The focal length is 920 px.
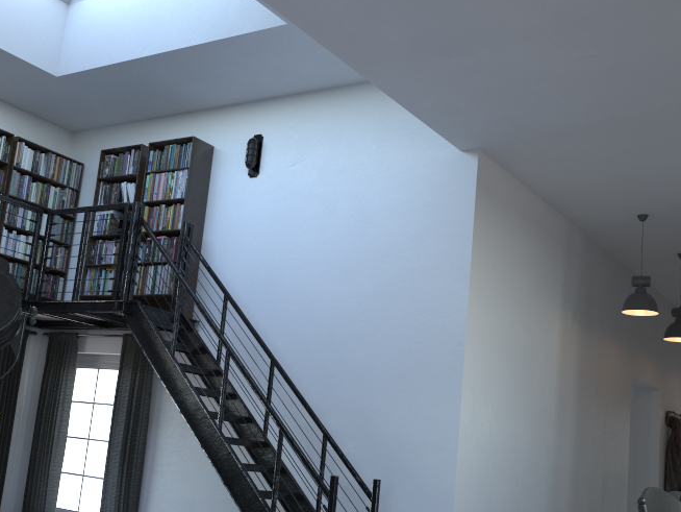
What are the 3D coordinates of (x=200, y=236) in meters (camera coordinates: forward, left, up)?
(8.23, 1.26, 0.18)

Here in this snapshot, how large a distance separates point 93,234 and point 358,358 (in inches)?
122

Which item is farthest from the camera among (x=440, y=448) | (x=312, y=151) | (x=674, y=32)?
(x=312, y=151)

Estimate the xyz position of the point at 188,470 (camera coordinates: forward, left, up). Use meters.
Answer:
(7.72, 1.28, -1.82)

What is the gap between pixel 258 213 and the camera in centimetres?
798

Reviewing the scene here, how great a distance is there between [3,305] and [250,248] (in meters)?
4.51

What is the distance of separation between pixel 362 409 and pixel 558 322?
90.3 inches

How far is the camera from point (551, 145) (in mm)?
6798

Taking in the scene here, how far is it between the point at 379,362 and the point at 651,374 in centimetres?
514

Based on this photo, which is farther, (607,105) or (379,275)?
(379,275)

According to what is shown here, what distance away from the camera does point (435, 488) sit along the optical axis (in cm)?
654

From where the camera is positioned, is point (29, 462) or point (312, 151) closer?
point (312, 151)

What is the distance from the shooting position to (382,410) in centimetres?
690

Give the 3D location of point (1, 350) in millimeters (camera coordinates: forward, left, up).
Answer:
(8561, 3230, -903)

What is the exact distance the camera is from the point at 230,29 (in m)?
7.07

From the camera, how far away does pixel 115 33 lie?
780cm

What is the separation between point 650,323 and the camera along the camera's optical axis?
36.0 ft

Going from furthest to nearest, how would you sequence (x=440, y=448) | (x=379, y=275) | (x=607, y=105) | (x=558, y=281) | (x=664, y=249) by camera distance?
(x=664, y=249) → (x=558, y=281) → (x=379, y=275) → (x=440, y=448) → (x=607, y=105)

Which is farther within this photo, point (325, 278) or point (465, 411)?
point (325, 278)

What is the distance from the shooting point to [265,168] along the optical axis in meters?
8.06

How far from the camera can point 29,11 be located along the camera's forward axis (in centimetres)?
787

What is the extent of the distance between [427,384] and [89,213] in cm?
324

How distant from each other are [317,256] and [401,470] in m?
1.88
